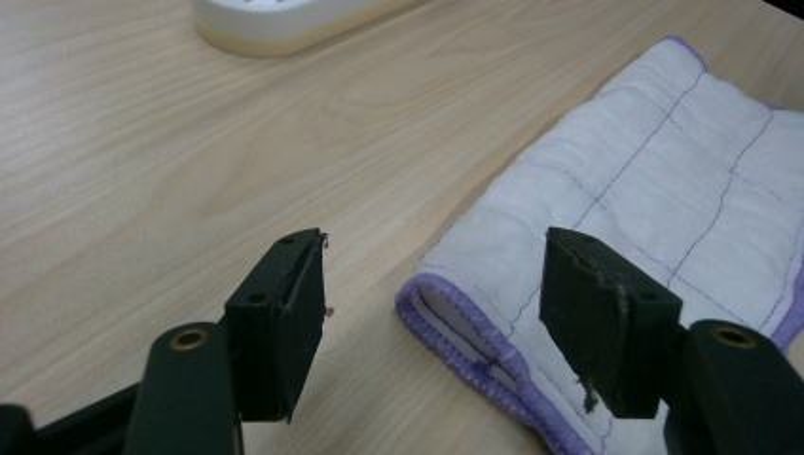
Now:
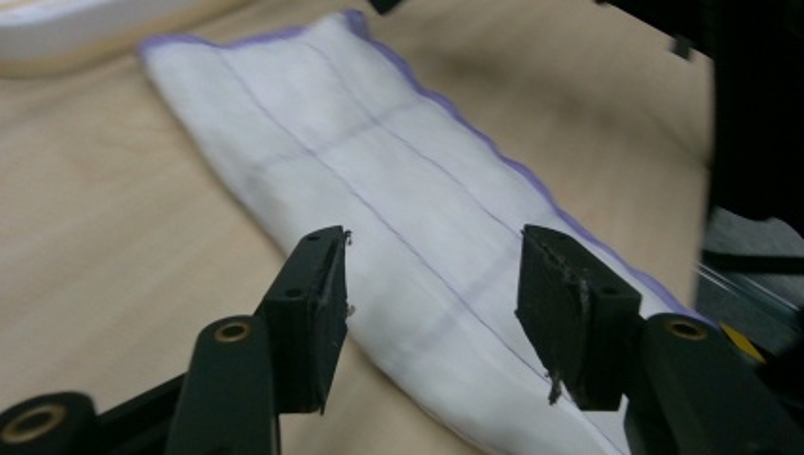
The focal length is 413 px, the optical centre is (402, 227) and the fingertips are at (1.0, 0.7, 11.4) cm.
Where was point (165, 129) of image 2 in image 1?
[379, 105]
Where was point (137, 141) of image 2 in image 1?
[353, 113]
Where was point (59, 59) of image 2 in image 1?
[292, 41]
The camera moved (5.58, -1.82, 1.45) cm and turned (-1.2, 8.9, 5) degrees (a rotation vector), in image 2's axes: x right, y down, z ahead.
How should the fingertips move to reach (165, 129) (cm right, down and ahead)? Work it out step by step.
Same point in image 1: (379, 105)
Lens distortion: small
With the camera's turn undone = (379, 105) rotated by (1.2, -8.9, -5) degrees = (302, 98)
Shift in x = 302 - 165 = 137 px
Pixels from centre = 302 - 402 = -100 px
Depth = (focal length * move right - pixels from centre * move ahead) / shift = (413 * 5.58 - (-100) * 1.45) / 137 = (2304.54 - (-145)) / 137 = 2449.54 / 137 = 17.9 cm
Right of the camera = (x - centre x) * depth / focal length = (165 - 402) * 17.9 / 413 = -10.3 cm
Down from the camera = (y - centre y) * depth / focal length = (129 - 227) * 17.9 / 413 = -4.2 cm
Offset = (right, down, depth) - fingertips = (-10.3, -4.2, 17.9) - (1.0, 0.7, 11.4) = (-11.3, -4.9, 6.5) cm
Between the fingers? no
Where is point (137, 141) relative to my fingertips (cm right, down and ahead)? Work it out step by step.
Same point in image 1: (353, 113)
Lens distortion: small
With the camera's turn undone = (353, 113) rotated by (1.2, -8.9, -5) degrees = (275, 107)
Shift in x = 275 - 137 = 138 px
Pixels from centre = 275 - 402 = -127 px
Depth = (focal length * move right - pixels from centre * move ahead) / shift = (413 * 5.58 - (-127) * 1.45) / 138 = (2304.54 - (-184.15)) / 138 = 2488.69 / 138 = 18.0 cm
Right of the camera: about -11.7 cm
Down from the camera: about -3.8 cm
Offset = (right, down, depth) - fingertips = (-11.7, -3.8, 18.0) - (1.0, 0.7, 11.4) = (-12.7, -4.5, 6.6) cm
Between the fingers? no
